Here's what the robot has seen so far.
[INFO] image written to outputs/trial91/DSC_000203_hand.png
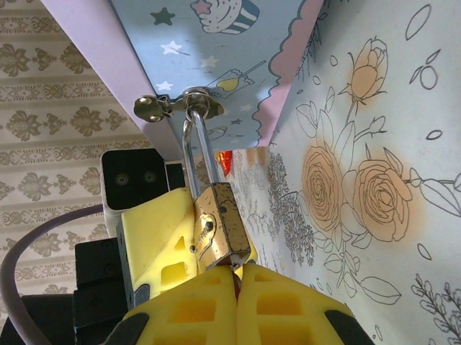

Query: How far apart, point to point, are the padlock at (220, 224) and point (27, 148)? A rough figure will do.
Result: about 29 inches
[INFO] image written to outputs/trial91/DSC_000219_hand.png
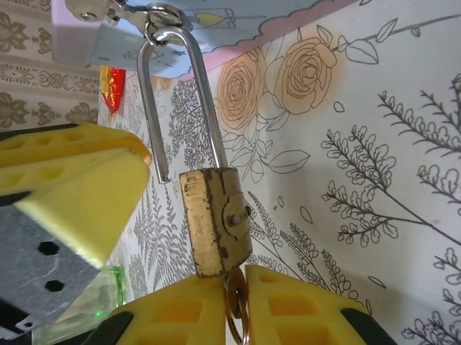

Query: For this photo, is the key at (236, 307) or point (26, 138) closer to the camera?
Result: the key at (236, 307)
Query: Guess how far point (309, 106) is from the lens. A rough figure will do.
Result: about 4 inches
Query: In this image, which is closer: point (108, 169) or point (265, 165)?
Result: point (108, 169)
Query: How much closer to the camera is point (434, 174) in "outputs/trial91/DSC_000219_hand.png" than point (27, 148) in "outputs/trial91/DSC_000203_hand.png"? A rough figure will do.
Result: 23 inches
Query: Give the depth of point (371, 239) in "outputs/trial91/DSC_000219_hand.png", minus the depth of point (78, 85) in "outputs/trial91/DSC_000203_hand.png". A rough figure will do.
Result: -22 inches
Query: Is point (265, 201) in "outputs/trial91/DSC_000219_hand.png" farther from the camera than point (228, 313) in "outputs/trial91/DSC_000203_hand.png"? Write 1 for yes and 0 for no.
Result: 1
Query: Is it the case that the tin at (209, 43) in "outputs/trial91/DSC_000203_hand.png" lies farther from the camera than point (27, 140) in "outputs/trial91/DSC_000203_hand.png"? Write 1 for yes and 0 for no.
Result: 0
